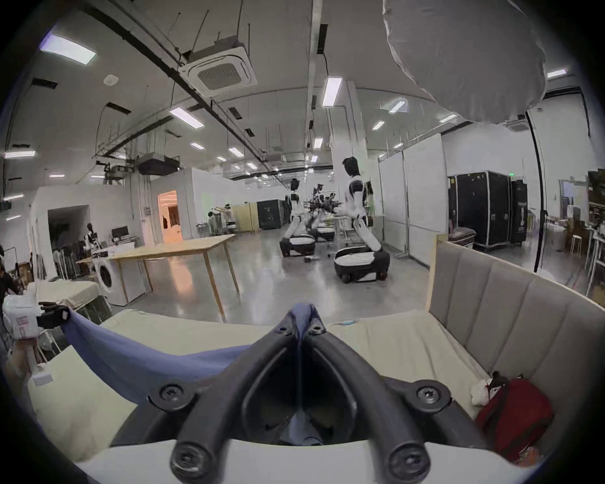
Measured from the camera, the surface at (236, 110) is 223.1 inches away.
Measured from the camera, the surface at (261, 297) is 86.0 inches away.
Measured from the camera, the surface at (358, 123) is 193.5 inches away.
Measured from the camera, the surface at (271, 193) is 307.7 inches away.
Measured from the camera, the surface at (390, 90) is 183.0 inches away.
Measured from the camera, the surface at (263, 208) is 306.1 inches away.
